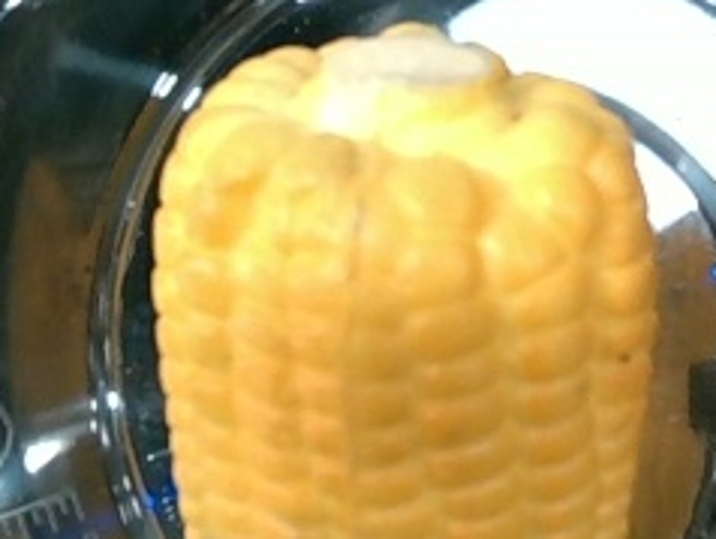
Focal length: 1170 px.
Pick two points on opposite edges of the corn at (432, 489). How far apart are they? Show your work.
Actual size: about 4.3 cm
Opposite edges: (182, 489), (630, 489)
Size in the image = 630 - 182 = 448 px
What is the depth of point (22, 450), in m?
0.226
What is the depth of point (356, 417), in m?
0.098
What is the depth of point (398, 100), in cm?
10.3
